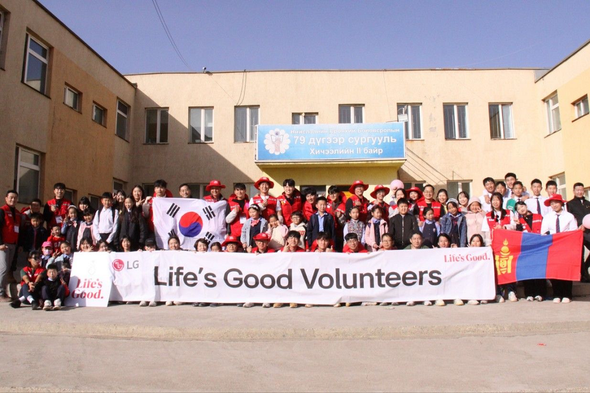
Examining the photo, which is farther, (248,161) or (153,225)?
(248,161)

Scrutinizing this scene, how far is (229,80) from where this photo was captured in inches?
758

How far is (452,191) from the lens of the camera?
18.6 meters

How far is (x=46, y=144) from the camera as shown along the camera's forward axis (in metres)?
13.3

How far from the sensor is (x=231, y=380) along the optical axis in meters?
4.40

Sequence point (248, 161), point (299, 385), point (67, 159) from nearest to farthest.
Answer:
point (299, 385) → point (67, 159) → point (248, 161)

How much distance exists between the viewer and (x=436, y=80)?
62.4 ft

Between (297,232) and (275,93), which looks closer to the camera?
(297,232)

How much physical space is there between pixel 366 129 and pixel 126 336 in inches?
477

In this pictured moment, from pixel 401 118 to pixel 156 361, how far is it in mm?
15210

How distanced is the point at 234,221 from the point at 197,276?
164 cm

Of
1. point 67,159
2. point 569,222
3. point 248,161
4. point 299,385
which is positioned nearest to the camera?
point 299,385

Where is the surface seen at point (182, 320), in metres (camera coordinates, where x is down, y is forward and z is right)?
(1.89, 6.92, -1.71)

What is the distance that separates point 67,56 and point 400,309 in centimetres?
1310

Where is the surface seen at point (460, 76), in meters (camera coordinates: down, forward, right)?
(-4.98, 19.02, 6.90)

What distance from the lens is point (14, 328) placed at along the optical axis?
6828mm

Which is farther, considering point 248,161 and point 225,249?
point 248,161

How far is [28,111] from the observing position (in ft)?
41.1

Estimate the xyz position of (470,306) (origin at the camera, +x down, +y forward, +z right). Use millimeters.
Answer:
(1939, 8047, 3098)

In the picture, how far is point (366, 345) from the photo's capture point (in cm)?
576

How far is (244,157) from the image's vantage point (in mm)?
18828

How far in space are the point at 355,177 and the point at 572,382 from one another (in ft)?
45.3

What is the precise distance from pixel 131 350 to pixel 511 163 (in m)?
17.1
